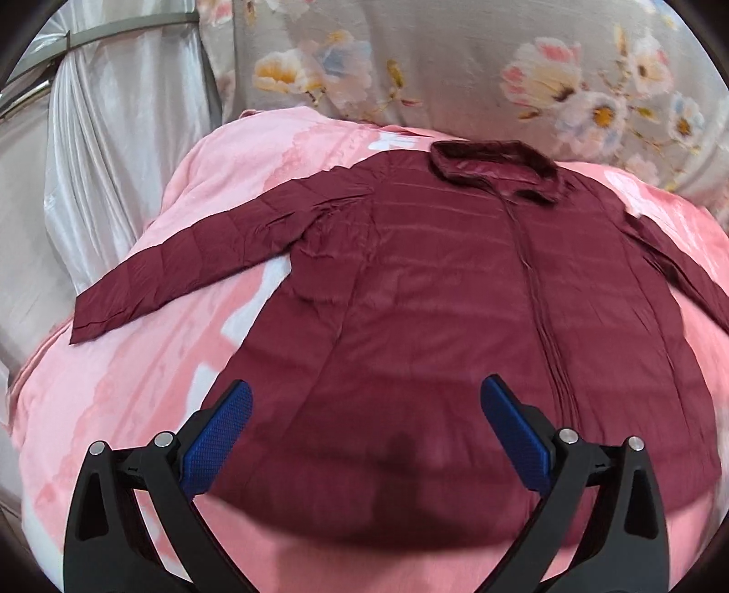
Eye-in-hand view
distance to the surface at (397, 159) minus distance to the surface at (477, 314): 21.3 cm.
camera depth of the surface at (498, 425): 8.8 cm.
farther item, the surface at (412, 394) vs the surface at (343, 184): The surface at (343, 184).
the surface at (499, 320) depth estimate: 20.6 cm.
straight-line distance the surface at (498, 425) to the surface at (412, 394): 8.0 cm.
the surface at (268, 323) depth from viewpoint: 22.6 cm.
